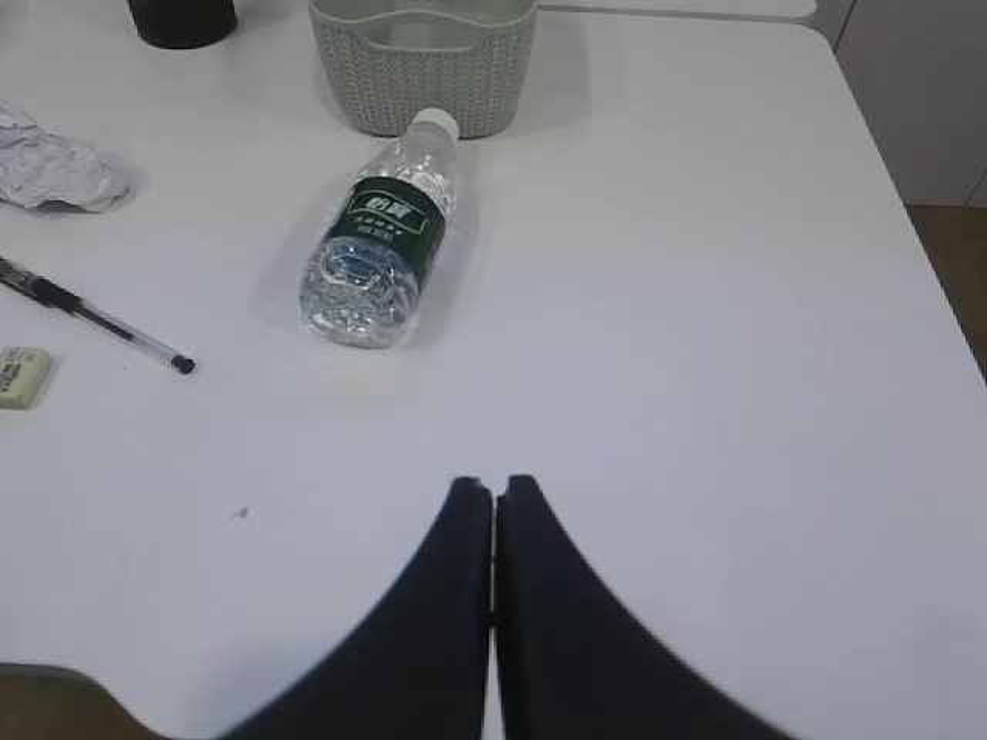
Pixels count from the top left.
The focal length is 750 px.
<question>Which image half, left or right, should the arm drop a lid in so it shares a side with the yellow eraser?</question>
<answer>Left</answer>
<question>Seen from the wrist camera, should the robot steer its gripper left or right to approach the yellow eraser?</question>
<answer>Left</answer>
